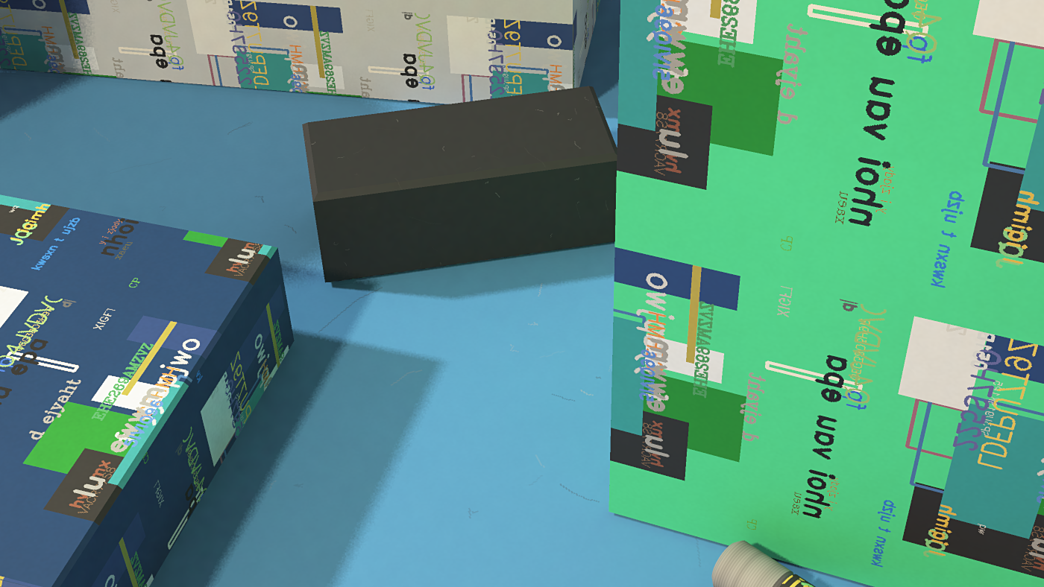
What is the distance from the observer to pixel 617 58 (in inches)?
15.35

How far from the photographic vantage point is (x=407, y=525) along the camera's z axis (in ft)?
0.917

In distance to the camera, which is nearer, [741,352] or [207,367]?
[741,352]

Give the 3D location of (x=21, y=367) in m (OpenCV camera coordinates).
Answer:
(-0.090, 0.013, 0.274)

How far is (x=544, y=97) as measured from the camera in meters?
0.335

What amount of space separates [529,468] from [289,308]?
0.224 ft

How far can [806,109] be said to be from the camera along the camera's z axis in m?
0.207

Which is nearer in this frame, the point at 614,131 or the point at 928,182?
the point at 928,182

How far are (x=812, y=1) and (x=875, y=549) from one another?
106mm

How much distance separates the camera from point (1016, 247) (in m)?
0.209

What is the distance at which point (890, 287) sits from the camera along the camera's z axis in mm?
221

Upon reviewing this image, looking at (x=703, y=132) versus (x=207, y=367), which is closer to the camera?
(x=703, y=132)

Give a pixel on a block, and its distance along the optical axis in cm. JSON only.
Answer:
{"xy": [461, 182], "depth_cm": 31.6}

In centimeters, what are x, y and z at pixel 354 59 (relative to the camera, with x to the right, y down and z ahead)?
(-4.1, -5.7, 37.1)

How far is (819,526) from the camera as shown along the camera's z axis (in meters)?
0.261

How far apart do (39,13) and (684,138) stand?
22.0cm

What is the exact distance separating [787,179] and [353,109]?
0.182 m

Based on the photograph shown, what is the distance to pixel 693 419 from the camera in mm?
255
